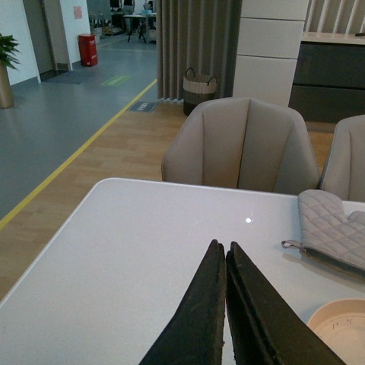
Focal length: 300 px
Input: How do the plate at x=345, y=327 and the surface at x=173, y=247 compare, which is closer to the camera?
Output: The plate at x=345, y=327
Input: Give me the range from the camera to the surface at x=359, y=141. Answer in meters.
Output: 0.850m
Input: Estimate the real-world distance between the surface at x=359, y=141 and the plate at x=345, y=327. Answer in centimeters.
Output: 59.5cm
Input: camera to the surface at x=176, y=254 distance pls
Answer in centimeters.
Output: 59.7cm
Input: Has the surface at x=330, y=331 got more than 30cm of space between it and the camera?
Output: Yes
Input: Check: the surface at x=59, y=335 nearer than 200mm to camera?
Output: No
